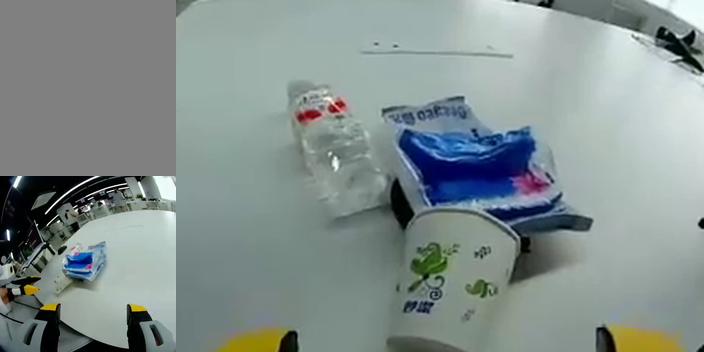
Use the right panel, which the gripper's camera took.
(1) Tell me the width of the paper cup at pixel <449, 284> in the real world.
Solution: About 5.9cm.
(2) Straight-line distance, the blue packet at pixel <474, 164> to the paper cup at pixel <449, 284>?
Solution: About 11.6cm.
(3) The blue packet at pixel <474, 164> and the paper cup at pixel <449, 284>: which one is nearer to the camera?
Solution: The paper cup.
